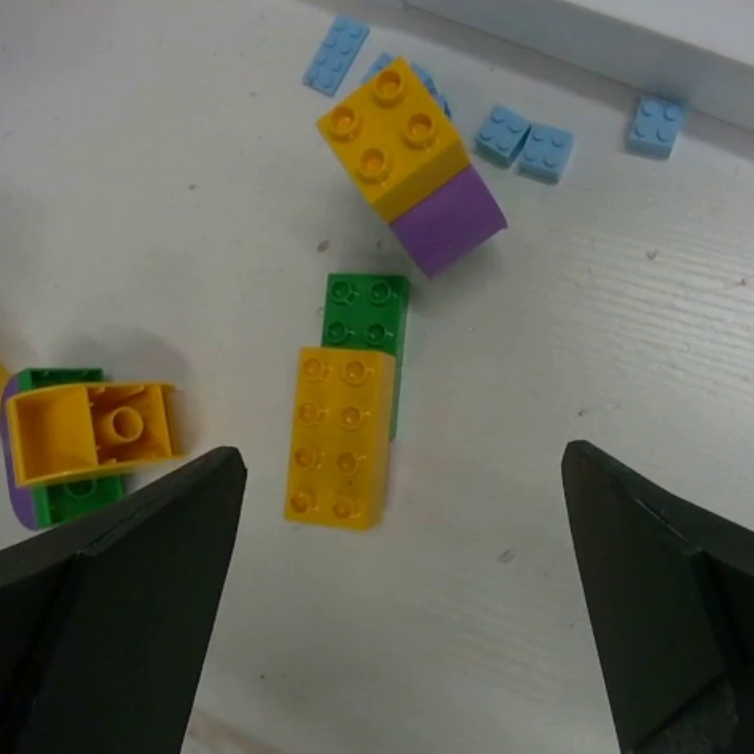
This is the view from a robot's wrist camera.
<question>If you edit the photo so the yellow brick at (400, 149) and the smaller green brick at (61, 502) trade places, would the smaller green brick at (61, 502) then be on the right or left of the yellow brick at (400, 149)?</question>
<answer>right</answer>
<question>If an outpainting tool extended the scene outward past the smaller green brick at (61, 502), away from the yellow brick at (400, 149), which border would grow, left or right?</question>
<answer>left</answer>
